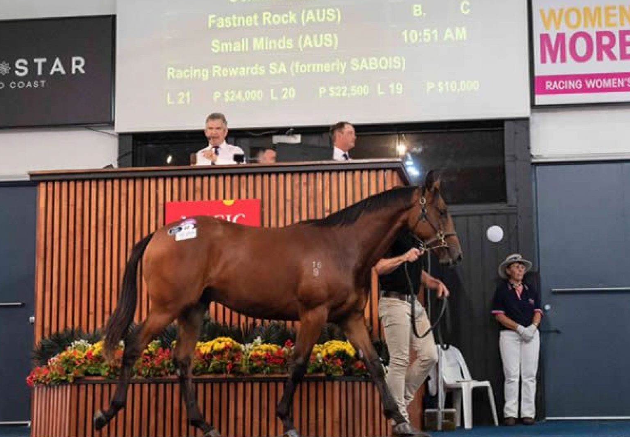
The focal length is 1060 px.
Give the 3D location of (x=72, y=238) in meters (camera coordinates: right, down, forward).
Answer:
(-1.95, 0.16, 8.50)

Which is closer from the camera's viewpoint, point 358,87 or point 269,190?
point 269,190

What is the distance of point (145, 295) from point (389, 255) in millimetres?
2083

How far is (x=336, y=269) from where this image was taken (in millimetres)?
7067

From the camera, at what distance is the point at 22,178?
473 inches

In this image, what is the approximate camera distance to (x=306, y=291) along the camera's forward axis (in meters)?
7.02

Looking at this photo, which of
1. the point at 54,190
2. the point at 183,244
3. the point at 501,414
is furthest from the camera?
the point at 501,414

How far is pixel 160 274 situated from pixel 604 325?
19.3 feet

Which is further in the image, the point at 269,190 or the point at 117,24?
the point at 117,24

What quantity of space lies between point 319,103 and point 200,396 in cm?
450

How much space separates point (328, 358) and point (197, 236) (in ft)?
4.37

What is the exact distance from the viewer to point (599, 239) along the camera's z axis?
11.4 meters

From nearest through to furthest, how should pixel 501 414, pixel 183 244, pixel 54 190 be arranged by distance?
1. pixel 183 244
2. pixel 54 190
3. pixel 501 414

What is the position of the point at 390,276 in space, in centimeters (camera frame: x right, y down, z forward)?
(54, 42, 754)

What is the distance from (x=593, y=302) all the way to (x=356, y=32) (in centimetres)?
386

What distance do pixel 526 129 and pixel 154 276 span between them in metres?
5.41

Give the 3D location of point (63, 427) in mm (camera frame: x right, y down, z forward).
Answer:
(-1858, 1546, 7860)

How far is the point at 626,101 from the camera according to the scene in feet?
36.9

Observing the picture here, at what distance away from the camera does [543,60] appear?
11376 mm

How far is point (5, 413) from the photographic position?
1176 cm

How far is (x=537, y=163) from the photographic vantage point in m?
11.4

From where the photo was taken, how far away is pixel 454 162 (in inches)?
450

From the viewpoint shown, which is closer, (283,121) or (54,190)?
(54,190)
